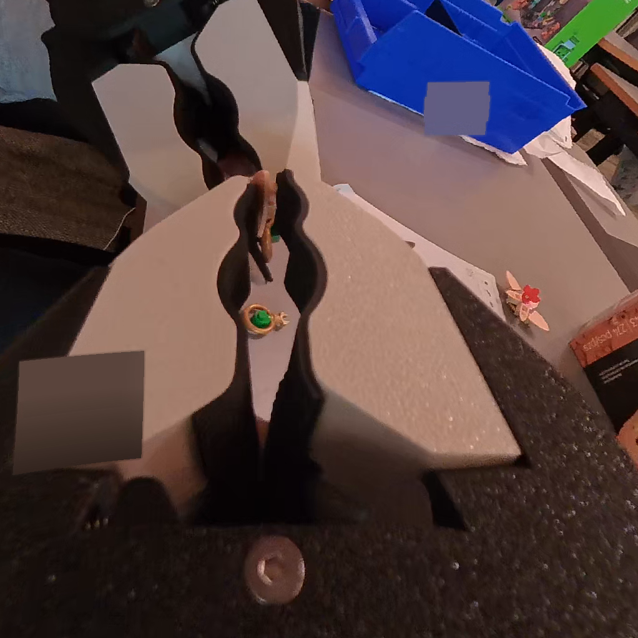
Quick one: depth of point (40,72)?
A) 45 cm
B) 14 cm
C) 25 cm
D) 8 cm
C
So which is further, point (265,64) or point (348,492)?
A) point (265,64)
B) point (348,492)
A
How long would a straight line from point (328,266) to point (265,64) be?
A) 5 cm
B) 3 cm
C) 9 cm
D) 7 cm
C
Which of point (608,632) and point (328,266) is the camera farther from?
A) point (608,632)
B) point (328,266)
B
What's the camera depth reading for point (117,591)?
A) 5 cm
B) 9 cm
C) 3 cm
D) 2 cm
A
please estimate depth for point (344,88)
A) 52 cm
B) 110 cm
A
